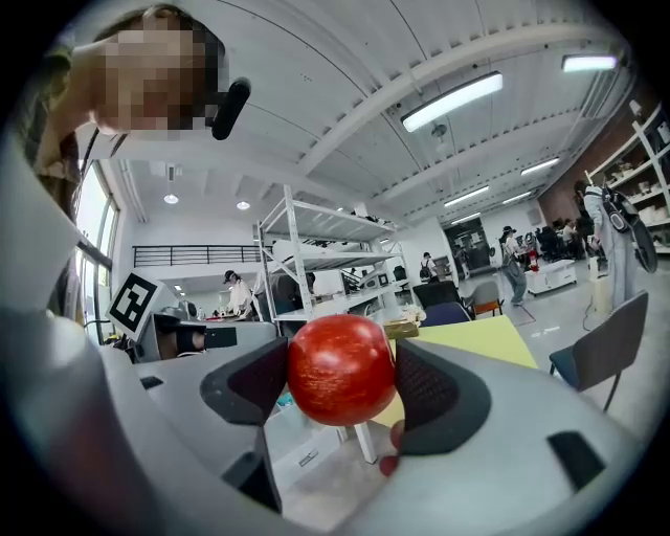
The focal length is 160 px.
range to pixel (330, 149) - 1.61 m
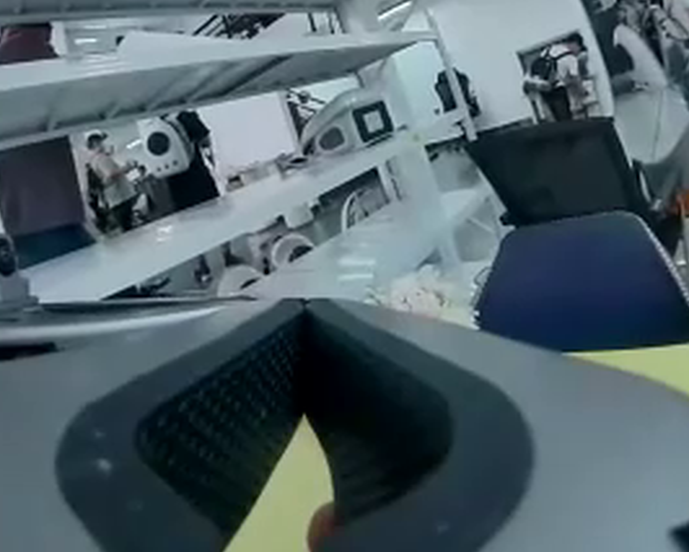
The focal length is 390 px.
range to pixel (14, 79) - 0.50 m
